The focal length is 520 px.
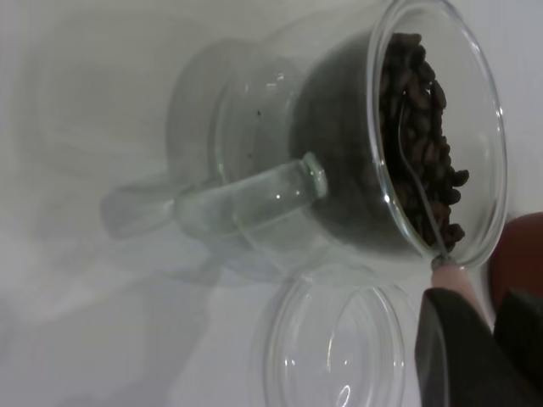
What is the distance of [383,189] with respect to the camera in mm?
149

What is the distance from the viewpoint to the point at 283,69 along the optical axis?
23.8 cm

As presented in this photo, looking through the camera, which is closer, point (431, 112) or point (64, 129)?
point (64, 129)

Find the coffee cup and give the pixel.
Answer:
(255,191)

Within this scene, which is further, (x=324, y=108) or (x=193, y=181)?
(x=193, y=181)

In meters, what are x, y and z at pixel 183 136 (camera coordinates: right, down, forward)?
(-0.035, -0.027, 0.194)

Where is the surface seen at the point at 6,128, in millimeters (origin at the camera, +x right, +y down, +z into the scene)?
(-78, -23, 150)

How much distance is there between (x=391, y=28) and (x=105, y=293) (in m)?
0.12

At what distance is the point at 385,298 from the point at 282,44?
0.447ft

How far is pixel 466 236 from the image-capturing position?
193mm

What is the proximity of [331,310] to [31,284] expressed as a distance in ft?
0.43

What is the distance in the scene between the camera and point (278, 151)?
22.5 cm

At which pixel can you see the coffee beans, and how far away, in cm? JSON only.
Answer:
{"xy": [420, 127], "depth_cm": 18.5}

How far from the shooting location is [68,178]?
0.16 meters

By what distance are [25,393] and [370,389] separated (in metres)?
0.16

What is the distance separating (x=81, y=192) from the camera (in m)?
0.16

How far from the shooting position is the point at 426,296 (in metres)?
0.12

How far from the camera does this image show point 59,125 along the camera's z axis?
0.16 meters

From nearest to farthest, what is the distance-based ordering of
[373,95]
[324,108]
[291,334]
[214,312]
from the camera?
[373,95] → [324,108] → [214,312] → [291,334]

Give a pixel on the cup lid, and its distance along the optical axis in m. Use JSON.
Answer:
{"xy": [338, 348], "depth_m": 0.238}
